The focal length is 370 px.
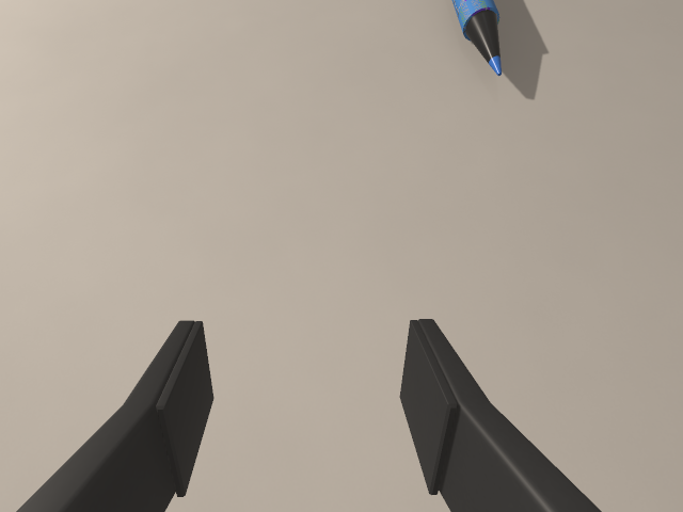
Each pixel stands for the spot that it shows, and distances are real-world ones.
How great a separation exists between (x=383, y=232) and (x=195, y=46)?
0.164 metres

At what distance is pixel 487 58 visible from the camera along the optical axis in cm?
19.4

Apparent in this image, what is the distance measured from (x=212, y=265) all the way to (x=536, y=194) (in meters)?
0.141

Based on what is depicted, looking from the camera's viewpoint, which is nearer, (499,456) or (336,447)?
(499,456)

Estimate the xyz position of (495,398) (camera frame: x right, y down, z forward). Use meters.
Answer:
(0.051, 0.048, 0.130)

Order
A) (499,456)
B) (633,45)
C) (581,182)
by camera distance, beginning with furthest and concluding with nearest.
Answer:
(633,45) > (581,182) > (499,456)

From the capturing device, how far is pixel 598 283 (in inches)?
5.90

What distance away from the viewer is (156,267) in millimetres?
147

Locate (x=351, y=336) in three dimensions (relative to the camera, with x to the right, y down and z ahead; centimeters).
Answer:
(0.3, 3.0, 13.7)

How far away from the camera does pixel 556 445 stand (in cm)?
12.4

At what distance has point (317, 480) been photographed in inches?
4.57

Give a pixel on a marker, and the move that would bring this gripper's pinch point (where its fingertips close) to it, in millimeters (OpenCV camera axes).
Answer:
(481, 28), offset (79, -142, 110)

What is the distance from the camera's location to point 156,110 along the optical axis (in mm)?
188

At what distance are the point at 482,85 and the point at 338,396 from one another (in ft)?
0.557

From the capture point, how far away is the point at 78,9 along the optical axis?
0.750 feet

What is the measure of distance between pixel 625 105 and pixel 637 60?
0.036 metres

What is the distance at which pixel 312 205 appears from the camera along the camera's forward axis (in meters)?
0.163
